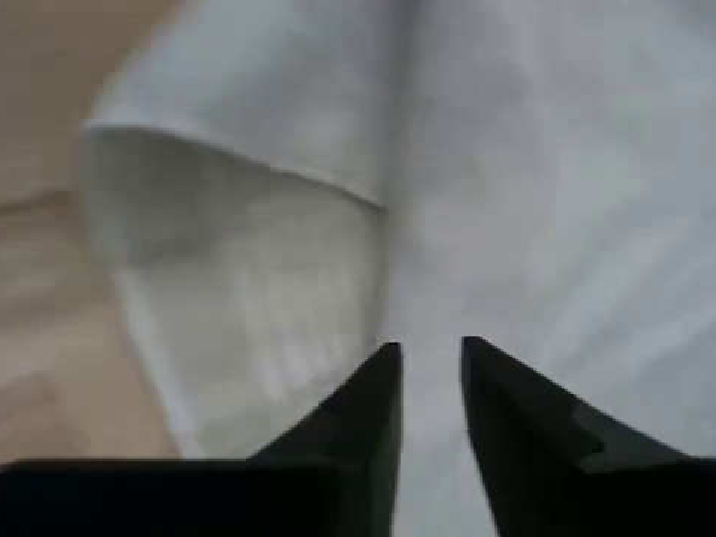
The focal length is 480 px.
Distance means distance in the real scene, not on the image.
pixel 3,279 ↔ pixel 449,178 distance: 0.135 meters
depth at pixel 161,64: 0.128 meters
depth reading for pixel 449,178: 0.172 meters
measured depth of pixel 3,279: 0.127 meters
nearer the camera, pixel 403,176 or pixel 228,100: pixel 228,100
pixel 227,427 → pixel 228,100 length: 0.104 meters
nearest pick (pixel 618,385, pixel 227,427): pixel 227,427
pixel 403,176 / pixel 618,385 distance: 0.181 meters
